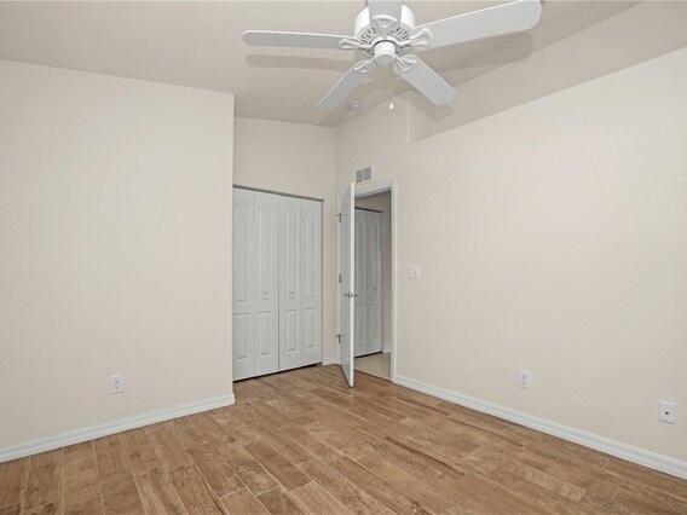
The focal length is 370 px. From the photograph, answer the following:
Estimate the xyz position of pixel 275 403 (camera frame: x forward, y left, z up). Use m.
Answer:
(3.32, 0.61, -1.31)

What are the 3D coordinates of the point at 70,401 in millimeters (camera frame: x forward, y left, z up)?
(2676, 1966, -1043)

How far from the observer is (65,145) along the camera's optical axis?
8.89ft

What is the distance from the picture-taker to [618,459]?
230 centimetres

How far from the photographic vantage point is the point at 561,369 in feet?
8.57

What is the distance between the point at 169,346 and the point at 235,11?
2.52m

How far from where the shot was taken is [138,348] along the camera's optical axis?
2.94m

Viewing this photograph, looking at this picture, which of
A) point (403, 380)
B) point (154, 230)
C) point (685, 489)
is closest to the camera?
point (685, 489)

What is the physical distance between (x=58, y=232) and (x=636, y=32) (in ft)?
13.9

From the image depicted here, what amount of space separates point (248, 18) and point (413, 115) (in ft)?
6.45

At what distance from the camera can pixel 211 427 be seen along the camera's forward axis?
2.86 meters

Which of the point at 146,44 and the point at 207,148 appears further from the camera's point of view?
the point at 207,148

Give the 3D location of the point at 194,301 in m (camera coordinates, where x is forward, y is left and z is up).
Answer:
(3.19, 1.29, -0.38)

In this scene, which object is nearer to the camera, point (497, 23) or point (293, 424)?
point (497, 23)

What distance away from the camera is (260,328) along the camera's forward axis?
4130 millimetres

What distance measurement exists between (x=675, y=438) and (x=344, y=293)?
2831 millimetres

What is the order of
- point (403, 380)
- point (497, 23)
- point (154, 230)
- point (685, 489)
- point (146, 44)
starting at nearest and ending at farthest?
point (497, 23), point (685, 489), point (146, 44), point (154, 230), point (403, 380)

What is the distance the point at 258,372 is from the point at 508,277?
279 cm

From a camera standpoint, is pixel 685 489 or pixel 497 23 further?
pixel 685 489

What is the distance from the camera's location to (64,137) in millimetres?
2706

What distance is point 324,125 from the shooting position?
14.9 feet

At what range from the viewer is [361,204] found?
501 centimetres

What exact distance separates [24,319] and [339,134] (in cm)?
356
